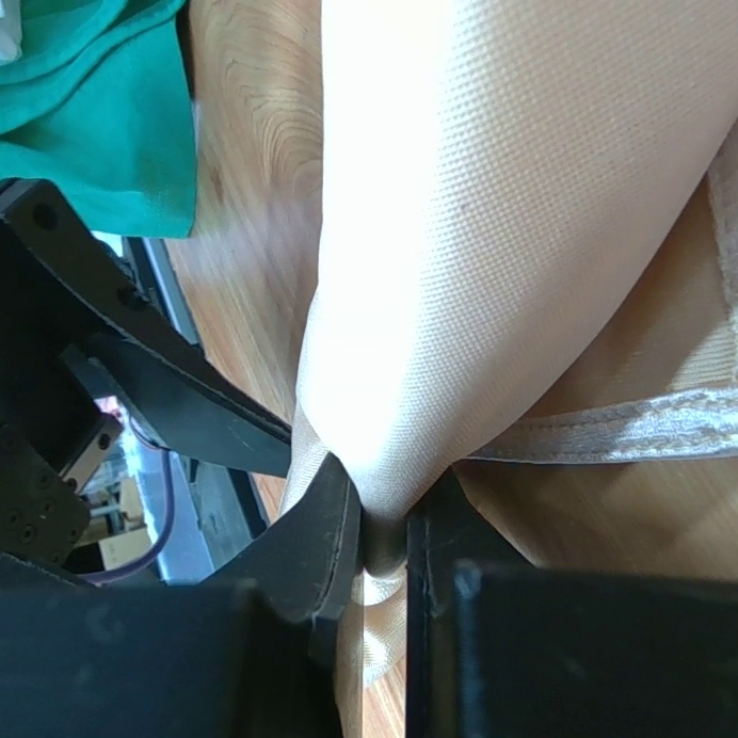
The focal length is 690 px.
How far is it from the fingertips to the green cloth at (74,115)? 0.222 meters
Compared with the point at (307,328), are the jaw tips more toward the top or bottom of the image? bottom
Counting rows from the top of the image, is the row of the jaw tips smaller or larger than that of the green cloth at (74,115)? larger
